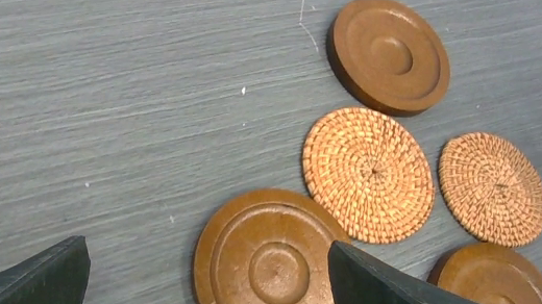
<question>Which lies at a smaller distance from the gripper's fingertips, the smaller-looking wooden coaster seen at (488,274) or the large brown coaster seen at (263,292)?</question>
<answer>the large brown coaster</answer>
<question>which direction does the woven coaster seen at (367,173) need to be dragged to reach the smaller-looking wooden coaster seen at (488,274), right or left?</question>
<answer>right</answer>
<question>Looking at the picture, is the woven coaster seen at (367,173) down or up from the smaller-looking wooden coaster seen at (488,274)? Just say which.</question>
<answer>up</answer>
